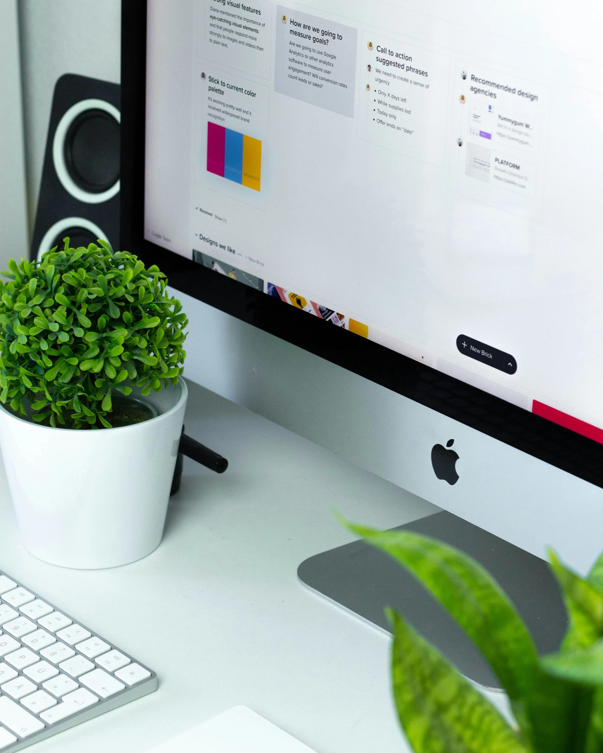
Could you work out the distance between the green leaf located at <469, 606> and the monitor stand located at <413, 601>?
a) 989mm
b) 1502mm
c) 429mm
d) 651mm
c) 429mm
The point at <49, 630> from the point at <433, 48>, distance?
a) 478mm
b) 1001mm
a) 478mm
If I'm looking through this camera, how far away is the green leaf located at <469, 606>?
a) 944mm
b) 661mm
b) 661mm
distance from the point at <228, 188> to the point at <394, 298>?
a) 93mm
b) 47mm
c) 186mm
c) 186mm
